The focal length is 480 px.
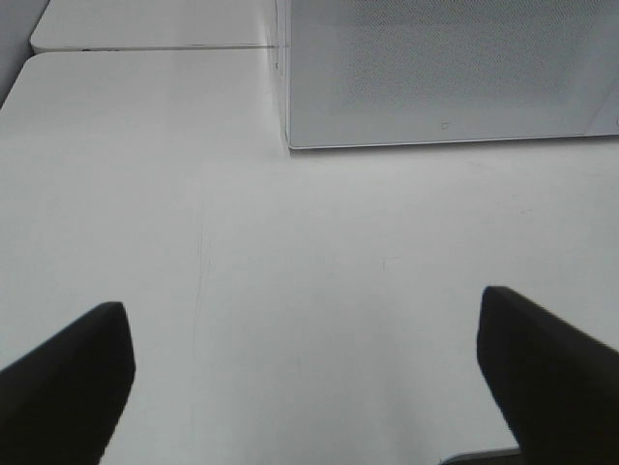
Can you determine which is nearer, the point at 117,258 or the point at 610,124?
the point at 117,258

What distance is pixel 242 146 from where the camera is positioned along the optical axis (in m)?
0.56

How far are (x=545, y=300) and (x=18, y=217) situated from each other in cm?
51.1

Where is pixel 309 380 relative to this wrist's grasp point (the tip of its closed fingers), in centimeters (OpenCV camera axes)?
(0.1, 10.2, 25.8)

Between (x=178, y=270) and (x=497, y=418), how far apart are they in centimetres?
29.3

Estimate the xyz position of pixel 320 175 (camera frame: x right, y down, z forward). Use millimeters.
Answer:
(14, -40, 530)

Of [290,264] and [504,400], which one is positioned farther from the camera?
[290,264]

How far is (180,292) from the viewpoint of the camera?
43.0cm

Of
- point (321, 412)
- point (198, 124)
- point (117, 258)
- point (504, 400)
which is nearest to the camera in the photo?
point (504, 400)

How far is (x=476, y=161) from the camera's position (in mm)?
549

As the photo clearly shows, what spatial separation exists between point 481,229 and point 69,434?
449mm

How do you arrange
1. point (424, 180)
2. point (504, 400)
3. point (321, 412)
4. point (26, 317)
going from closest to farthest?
point (504, 400), point (321, 412), point (26, 317), point (424, 180)

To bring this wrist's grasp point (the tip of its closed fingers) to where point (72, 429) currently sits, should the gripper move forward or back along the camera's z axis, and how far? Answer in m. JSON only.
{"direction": "back", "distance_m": 0.028}

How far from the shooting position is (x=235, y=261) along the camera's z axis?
0.45 meters

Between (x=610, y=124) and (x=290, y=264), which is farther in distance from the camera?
(x=610, y=124)

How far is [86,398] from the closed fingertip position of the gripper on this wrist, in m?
0.05

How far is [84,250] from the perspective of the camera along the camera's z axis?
0.46 meters

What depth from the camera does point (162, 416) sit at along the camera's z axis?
0.36m

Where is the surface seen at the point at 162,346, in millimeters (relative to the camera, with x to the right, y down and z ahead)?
(-119, 111, 396)

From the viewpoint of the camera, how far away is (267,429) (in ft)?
1.16

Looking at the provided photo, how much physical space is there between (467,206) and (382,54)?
180 mm

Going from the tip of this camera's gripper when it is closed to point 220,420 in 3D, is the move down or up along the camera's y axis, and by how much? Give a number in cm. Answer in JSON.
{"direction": "down", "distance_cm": 12.4}

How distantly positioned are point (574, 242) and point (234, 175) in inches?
13.98

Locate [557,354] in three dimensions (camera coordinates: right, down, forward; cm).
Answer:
(4.6, 2.6, 8.8)

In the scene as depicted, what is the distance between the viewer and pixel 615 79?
51.8 centimetres

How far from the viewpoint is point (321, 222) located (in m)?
0.49

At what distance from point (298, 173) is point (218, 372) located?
0.771ft
